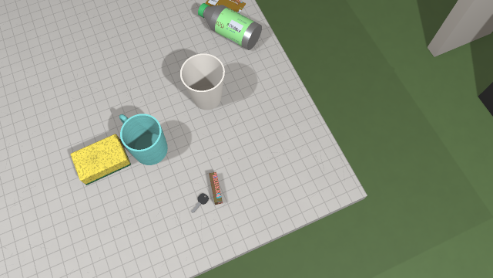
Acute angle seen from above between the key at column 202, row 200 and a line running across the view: 52 deg
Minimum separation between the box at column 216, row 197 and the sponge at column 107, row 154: 0.161 meters
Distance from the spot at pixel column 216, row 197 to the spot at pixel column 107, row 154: 0.230 meters
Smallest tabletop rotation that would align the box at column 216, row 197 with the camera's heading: 11 deg
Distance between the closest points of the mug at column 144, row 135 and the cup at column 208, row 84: 0.083 meters
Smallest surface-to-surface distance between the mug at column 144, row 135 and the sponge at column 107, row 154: 0.011 meters
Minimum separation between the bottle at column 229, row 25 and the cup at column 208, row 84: 0.101 meters
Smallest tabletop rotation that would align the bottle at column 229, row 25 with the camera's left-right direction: 33 deg
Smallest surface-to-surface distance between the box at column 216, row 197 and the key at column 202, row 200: 0.010 meters
